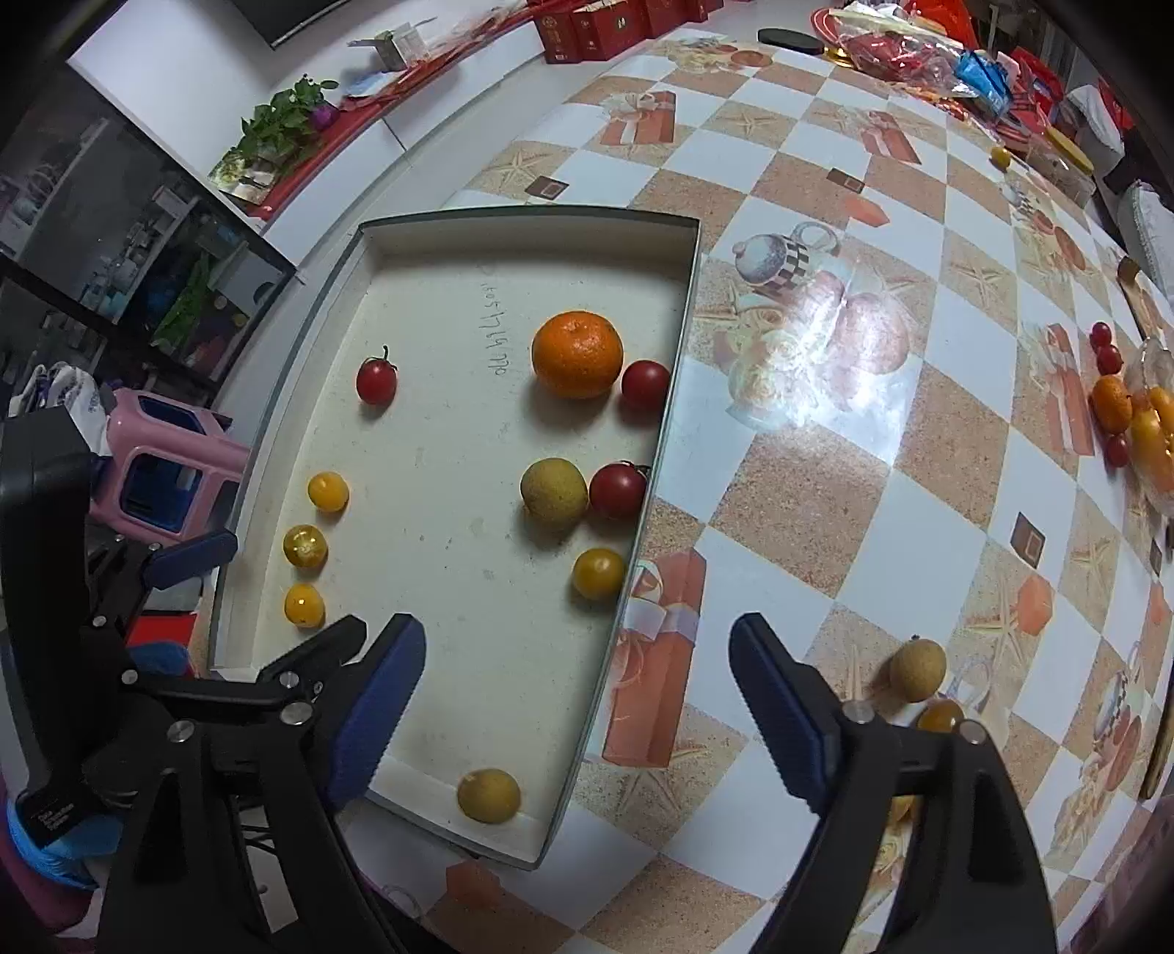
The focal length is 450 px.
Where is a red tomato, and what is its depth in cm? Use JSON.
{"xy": [617, 485], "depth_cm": 17.0}
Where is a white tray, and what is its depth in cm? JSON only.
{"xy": [434, 538], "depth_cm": 20.0}
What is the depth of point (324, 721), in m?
0.068
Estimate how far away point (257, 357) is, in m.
1.086
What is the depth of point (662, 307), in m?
0.205
